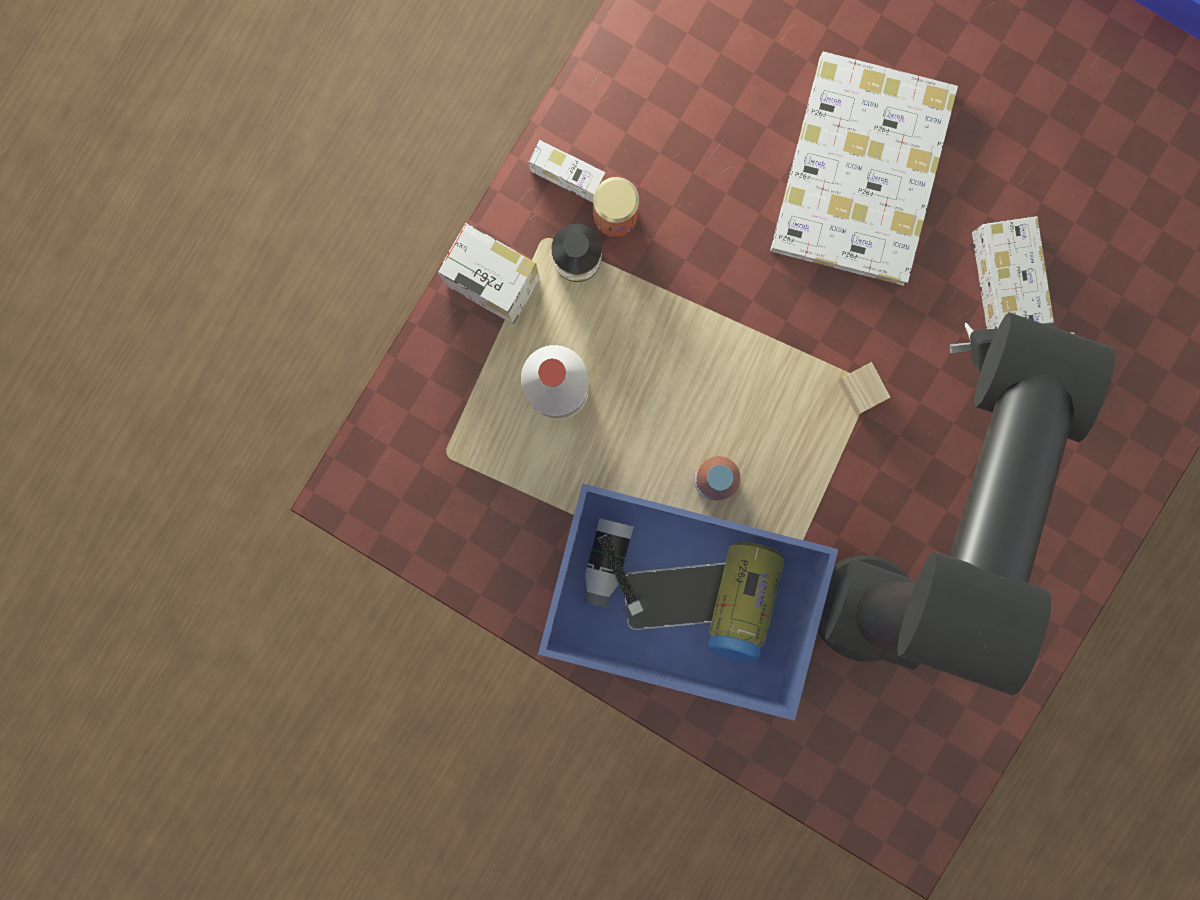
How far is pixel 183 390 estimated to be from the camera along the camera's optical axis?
11.208ft

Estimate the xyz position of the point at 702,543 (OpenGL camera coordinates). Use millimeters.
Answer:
(124, -113, -2576)

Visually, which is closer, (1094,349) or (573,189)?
(1094,349)

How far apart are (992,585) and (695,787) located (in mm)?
1639

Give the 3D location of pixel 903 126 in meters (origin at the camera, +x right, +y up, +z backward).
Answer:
(0.366, 0.390, -2.560)

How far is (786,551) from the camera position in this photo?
101.39 inches

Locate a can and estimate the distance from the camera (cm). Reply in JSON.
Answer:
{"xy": [616, 206], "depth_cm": 245.8}

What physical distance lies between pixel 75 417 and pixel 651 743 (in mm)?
1063

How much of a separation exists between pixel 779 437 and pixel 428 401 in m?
0.429

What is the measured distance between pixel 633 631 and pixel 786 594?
191 millimetres

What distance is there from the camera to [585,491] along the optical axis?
2411 millimetres

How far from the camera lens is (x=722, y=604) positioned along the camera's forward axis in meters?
2.501

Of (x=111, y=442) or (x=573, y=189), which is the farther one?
(x=111, y=442)

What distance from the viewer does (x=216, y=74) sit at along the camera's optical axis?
11.260 feet

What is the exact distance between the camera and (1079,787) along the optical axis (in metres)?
3.397

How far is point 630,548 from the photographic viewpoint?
257.6 centimetres

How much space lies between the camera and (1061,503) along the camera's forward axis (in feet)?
8.468
